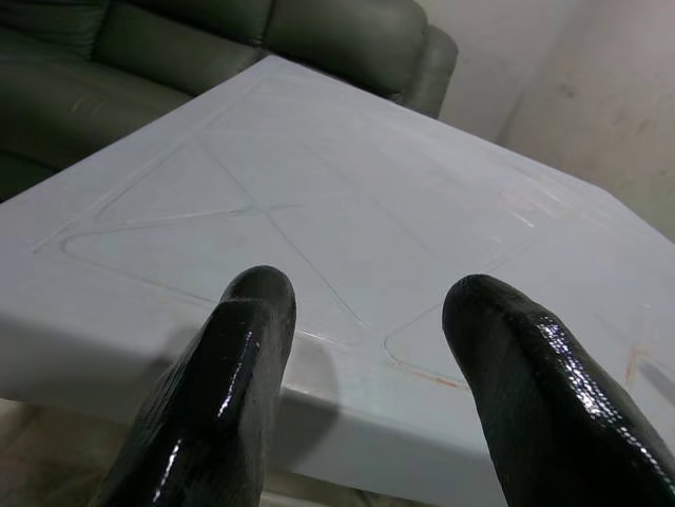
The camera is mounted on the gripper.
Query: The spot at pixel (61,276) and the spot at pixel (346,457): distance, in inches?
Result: 5.1 inches
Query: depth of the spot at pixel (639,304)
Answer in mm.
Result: 388 millimetres
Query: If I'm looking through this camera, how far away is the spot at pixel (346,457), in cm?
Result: 17.1 centimetres
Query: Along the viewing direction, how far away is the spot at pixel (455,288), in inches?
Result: 4.1 inches
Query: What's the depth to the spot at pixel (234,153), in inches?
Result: 12.8 inches
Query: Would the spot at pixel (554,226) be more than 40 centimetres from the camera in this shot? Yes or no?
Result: Yes
